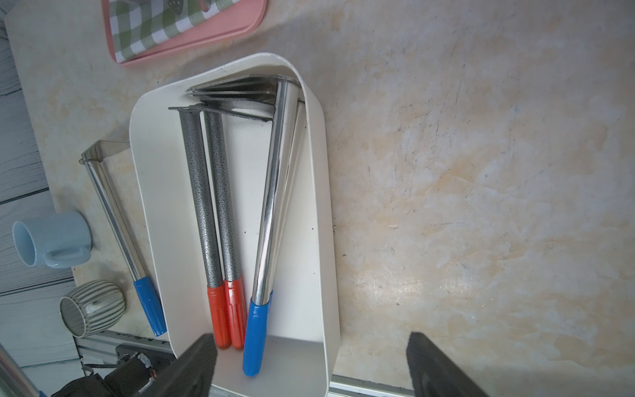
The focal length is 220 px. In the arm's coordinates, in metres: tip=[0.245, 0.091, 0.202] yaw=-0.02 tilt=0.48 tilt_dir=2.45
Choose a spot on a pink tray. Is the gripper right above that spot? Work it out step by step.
Pink tray: at (236, 21)
Going straight down, the gripper lands at: (375, 227)
Offset right in the image ≈ -0.186 m
Offset up in the image ≈ 0.241 m
Image right, in the arm's axes = (cos(yaw), sin(yaw)) = (cos(-0.02), sin(-0.02)) = (1.000, -0.020)
Image up, in the arm's axes = (-sin(yaw), cos(yaw)) = (0.020, 1.000)
Move = offset right * image right + offset up * image up = -0.186 * (1.000, -0.020) + 0.241 * (0.020, 1.000) = (-0.181, 0.245) m
Target = tip + move = (0.245, 0.091) + (-0.181, 0.245) = (0.064, 0.336) m
Length of the move = sqrt((-0.181)^2 + 0.245^2) = 0.305 m
Lined up (within 0.02 m)? 0.305 >= 0.02, so no
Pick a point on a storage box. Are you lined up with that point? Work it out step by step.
Storage box: at (303, 331)
Going straight down, the gripper lands at: (375, 227)
Offset right in the image ≈ -0.097 m
Offset up in the image ≈ -0.158 m
Image right, in the arm's axes = (cos(yaw), sin(yaw)) = (cos(-0.02), sin(-0.02)) = (1.000, -0.020)
Image up, in the arm's axes = (-sin(yaw), cos(yaw)) = (0.020, 1.000)
Move = offset right * image right + offset up * image up = -0.097 * (1.000, -0.020) + (-0.158) * (0.020, 1.000) = (-0.100, -0.156) m
Target = tip + move = (0.245, 0.091) + (-0.100, -0.156) = (0.145, -0.065) m
Length of the move = sqrt((-0.100)^2 + (-0.156)^2) = 0.185 m
Lined up (within 0.02 m)? 0.185 >= 0.02, so no
